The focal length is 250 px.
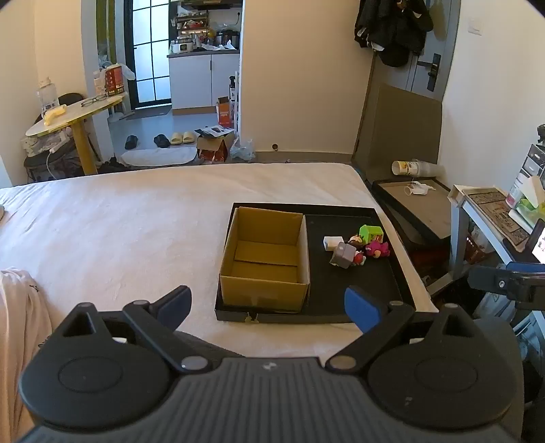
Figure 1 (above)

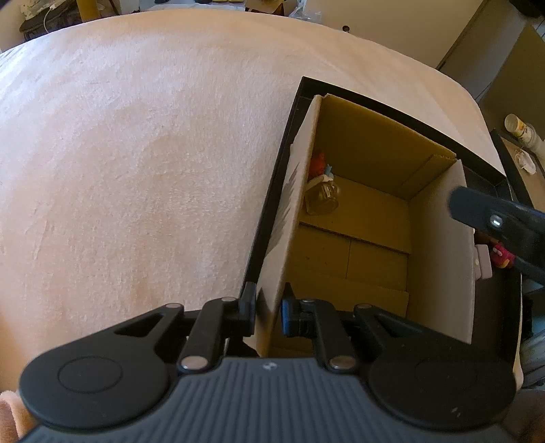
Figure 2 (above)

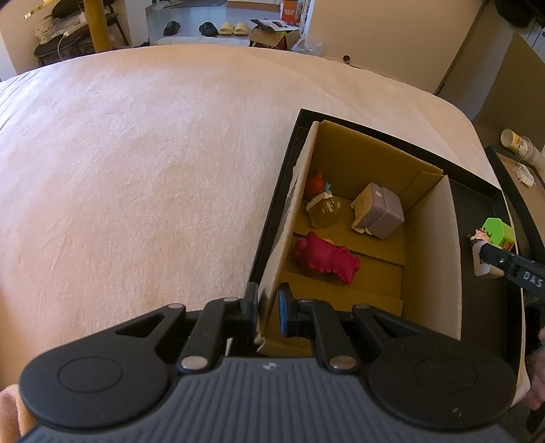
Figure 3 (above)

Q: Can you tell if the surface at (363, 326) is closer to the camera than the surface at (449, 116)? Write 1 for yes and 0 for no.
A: 1
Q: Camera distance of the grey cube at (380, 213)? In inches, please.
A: ~8.9 in
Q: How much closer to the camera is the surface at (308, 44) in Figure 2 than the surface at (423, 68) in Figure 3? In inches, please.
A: 27.3 in
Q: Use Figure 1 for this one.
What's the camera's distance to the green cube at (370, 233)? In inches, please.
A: ~22.0 in
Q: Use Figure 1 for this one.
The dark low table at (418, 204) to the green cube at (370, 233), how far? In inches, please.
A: ~14.4 in
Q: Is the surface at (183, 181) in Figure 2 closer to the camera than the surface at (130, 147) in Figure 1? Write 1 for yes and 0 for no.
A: 1
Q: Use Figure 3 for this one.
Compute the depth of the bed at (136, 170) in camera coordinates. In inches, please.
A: ~10.8 in
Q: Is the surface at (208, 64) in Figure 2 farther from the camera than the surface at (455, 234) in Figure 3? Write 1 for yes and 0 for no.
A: 1
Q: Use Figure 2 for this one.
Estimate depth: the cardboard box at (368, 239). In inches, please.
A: ~8.8 in
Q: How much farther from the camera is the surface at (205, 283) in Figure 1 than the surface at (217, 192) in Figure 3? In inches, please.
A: 8.3 in
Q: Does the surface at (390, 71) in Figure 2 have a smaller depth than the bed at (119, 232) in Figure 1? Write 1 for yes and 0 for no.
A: 1
